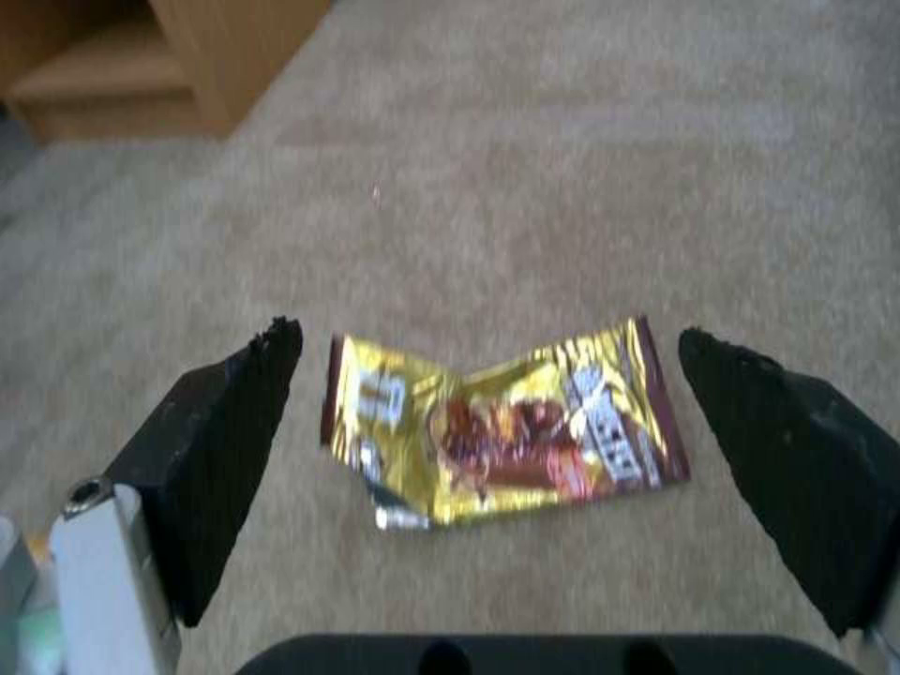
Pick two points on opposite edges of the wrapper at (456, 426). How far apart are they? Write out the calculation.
Physical size ≈ 19.7 cm
Edge pixels: (320, 434), (673, 414)
Size in pixels = sqrt((673 - 320)^2 + (434 - 414)^2) = 354 px
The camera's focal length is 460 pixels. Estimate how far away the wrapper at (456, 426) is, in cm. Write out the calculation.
Distance = focal length * physical size / size in pixels = 460 * 19.7 / 354 = 25.6 cm
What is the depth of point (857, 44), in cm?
40.7
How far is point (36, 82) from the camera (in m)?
0.671
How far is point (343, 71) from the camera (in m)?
0.618
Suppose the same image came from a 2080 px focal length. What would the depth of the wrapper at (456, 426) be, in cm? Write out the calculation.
Distance = focal length * physical size / size in pixels = 2080 * 19.7 / 354 = 115.8 cm
